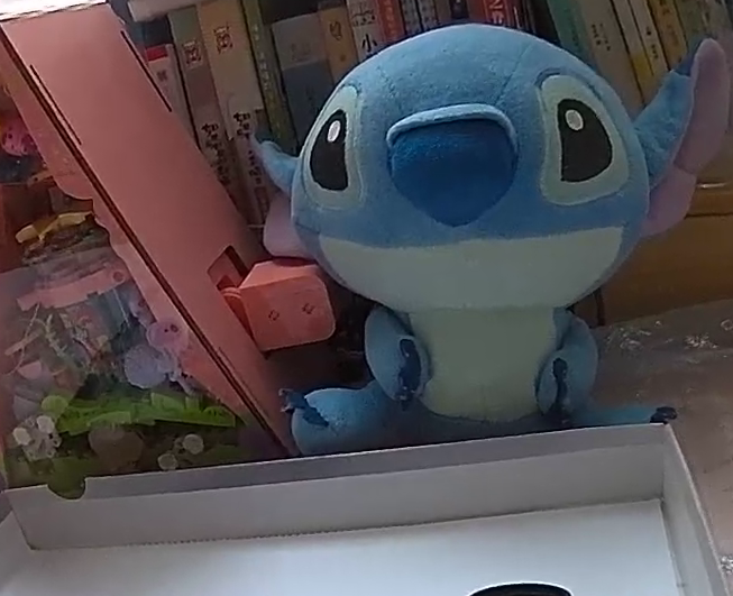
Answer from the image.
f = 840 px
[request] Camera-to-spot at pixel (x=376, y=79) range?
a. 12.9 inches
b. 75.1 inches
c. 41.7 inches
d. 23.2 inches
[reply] a. 12.9 inches
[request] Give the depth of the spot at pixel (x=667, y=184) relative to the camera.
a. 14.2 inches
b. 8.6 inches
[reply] a. 14.2 inches
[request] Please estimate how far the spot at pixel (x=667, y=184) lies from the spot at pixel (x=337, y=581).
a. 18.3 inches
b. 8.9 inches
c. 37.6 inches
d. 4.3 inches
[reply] b. 8.9 inches
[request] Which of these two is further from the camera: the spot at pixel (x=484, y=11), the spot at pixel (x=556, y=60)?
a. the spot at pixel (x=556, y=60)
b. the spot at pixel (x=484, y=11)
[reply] b. the spot at pixel (x=484, y=11)
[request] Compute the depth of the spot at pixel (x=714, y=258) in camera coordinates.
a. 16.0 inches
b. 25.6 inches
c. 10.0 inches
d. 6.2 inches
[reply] a. 16.0 inches
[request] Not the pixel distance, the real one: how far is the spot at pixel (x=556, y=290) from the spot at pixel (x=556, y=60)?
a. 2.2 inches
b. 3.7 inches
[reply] b. 3.7 inches
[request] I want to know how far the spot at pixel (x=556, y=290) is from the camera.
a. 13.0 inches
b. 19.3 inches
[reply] a. 13.0 inches
